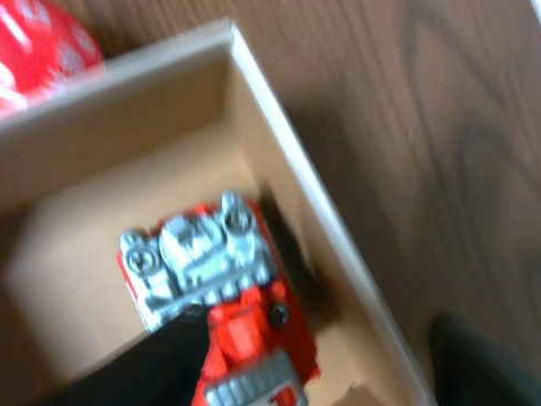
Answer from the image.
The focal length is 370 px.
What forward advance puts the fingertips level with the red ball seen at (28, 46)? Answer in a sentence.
Ignoring sideways offset, the red ball seen at (28, 46) is ahead of the fingertips along the gripper's pointing direction by 72 millimeters.
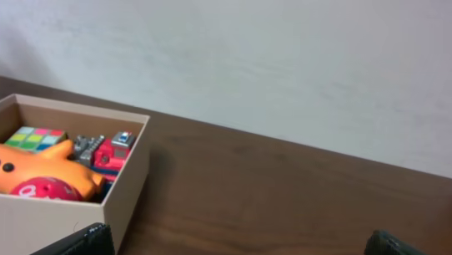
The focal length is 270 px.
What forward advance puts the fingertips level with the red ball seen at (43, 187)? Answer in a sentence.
Ignoring sideways offset, the red ball seen at (43, 187) is ahead of the fingertips along the gripper's pointing direction by 143 millimeters.
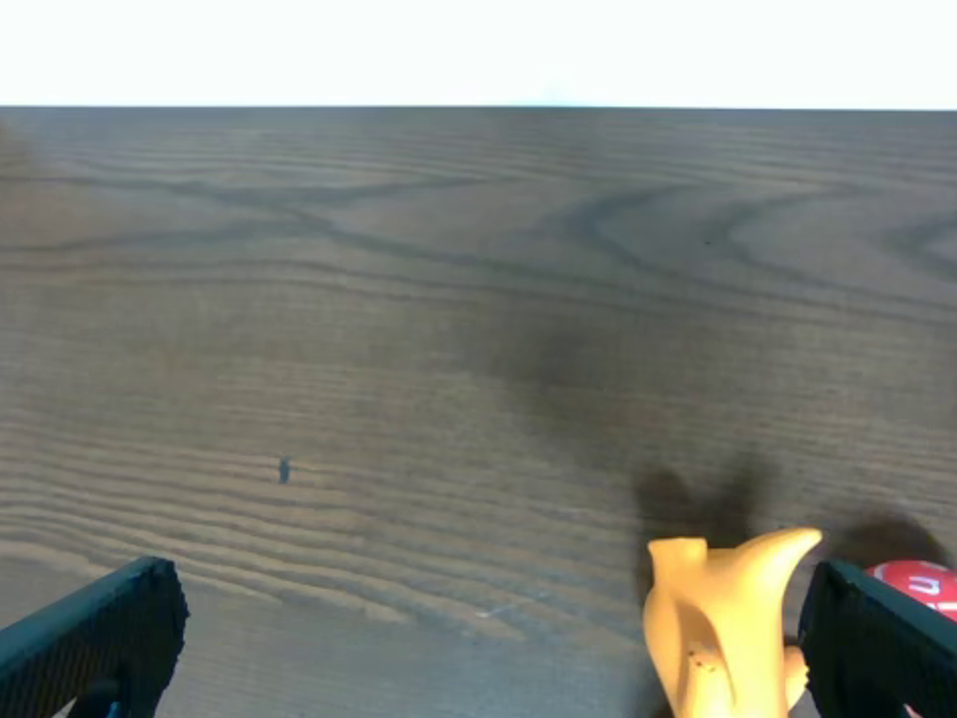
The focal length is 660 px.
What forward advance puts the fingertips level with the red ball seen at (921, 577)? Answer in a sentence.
Ignoring sideways offset, the red ball seen at (921, 577) is ahead of the fingertips along the gripper's pointing direction by 136 millimeters.
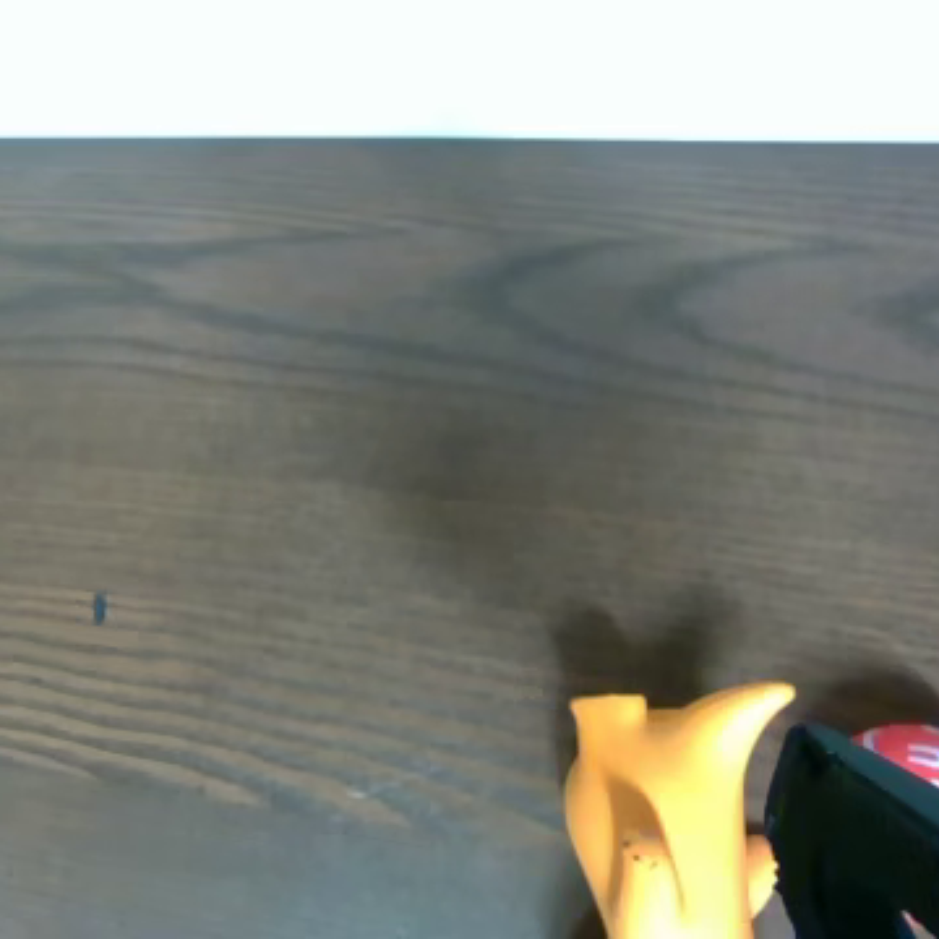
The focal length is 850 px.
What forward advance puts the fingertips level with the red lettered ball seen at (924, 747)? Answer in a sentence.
Ignoring sideways offset, the red lettered ball seen at (924, 747) is ahead of the fingertips along the gripper's pointing direction by 135 millimeters.
